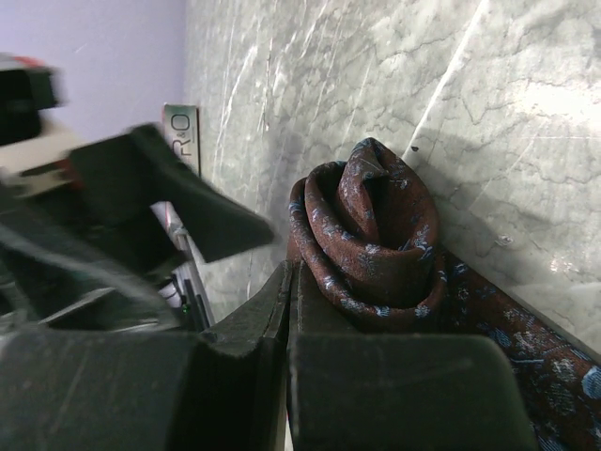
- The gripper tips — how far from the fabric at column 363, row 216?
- 5.3 cm
